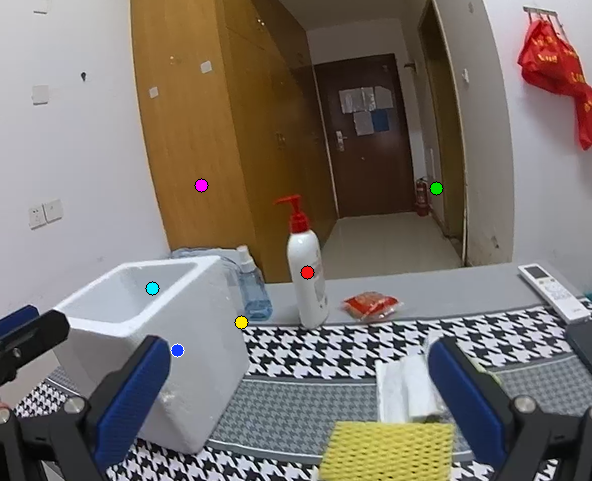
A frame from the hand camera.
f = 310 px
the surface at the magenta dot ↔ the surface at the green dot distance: 97 in.
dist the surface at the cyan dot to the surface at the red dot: 9 in.
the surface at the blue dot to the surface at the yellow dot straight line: 10 in.
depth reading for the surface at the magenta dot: 63 in.
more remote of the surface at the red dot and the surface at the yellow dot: The surface at the yellow dot.
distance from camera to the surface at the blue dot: 10 in.
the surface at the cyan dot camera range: 15 in.
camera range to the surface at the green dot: 118 in.
